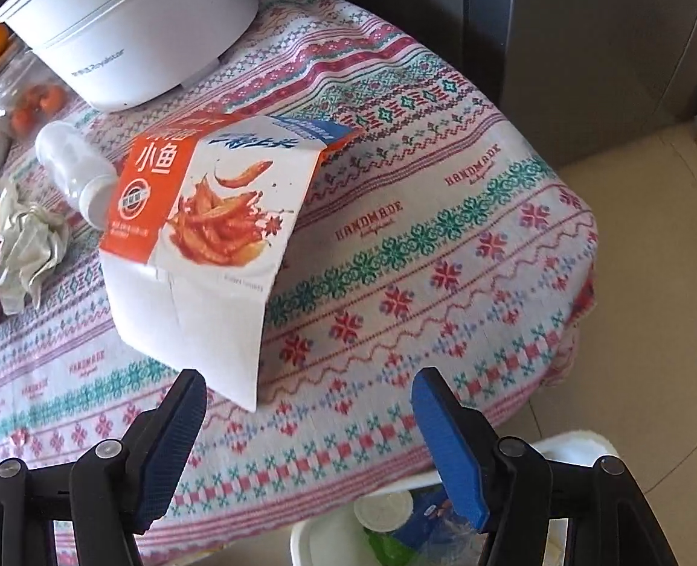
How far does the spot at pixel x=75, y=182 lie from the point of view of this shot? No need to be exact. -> ~215 mm
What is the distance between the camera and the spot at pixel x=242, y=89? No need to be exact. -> ~268 mm
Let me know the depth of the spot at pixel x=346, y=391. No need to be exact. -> ~175 mm
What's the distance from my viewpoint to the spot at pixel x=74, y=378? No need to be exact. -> ~206 mm
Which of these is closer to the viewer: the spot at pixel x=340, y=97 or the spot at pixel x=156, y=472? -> the spot at pixel x=156, y=472
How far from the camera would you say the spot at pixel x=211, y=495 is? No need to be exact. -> ~167 mm
